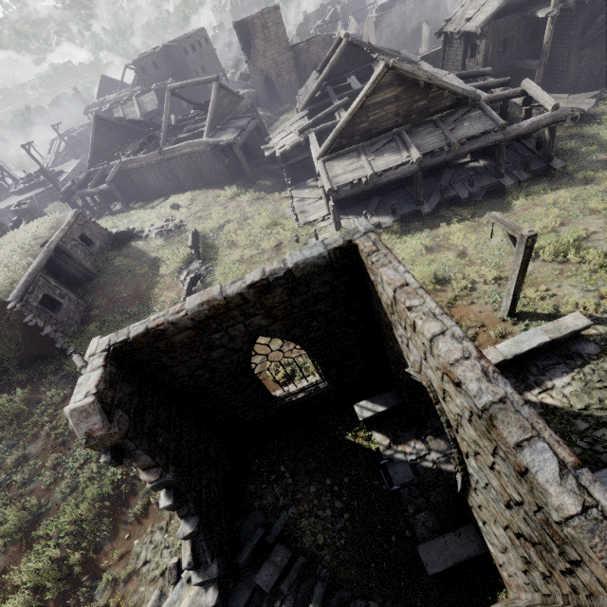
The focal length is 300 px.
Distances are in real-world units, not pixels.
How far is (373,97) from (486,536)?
1717 centimetres

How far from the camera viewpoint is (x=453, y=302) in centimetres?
1128

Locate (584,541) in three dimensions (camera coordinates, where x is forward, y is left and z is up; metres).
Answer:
(2.40, -2.23, -1.88)

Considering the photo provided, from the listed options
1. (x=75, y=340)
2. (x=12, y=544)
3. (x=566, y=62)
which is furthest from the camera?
(x=566, y=62)

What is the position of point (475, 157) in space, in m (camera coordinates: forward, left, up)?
(17.33, -9.83, 8.31)

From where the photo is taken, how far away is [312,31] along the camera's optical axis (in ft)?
244

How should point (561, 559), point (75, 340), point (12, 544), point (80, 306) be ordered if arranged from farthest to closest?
point (80, 306), point (75, 340), point (12, 544), point (561, 559)

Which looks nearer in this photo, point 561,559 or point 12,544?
point 561,559

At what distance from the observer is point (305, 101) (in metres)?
22.6

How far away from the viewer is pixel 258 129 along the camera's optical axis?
83.9ft

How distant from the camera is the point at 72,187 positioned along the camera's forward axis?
27000mm

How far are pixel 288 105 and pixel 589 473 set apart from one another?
48.7 meters

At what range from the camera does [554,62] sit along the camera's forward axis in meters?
22.0

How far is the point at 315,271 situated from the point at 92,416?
177 inches

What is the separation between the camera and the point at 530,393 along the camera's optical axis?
7.88 meters

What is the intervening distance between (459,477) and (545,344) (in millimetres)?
4911

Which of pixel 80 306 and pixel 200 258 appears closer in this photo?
pixel 80 306

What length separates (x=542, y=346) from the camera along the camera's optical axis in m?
8.15

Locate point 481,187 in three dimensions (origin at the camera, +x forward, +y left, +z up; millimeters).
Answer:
(16141, -9457, 6179)

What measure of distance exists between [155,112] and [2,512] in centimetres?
4242

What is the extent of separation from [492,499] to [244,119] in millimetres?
28377

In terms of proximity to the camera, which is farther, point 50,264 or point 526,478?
point 50,264

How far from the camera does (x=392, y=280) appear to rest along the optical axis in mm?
4766
